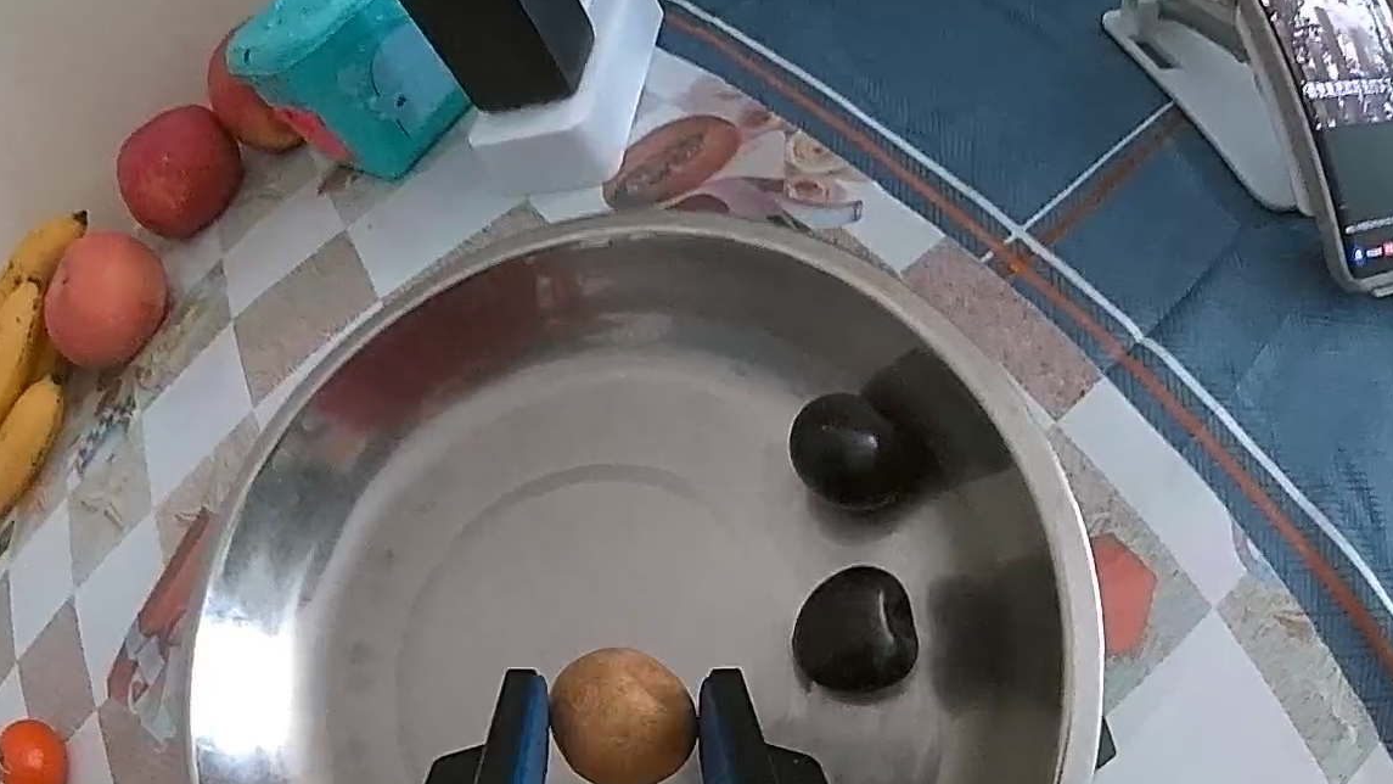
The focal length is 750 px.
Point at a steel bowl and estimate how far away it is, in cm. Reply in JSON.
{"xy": [540, 463], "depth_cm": 21.3}
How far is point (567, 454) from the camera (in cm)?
21.1
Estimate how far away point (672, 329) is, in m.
0.201
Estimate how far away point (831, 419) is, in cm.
15.9
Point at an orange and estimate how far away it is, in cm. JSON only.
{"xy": [33, 760], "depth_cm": 22.9}
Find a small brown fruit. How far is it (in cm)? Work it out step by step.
Location: (621, 710)
Endpoints: (589, 652), (654, 783)
Span in pixels = sqrt((654 - 589)**2 + (783 - 652)**2) = 146 px
Actual span ~ 2.5 cm
Depth = focal length * actual span / span in pixels = 750 * 2.5 / 146 = 12.8 cm
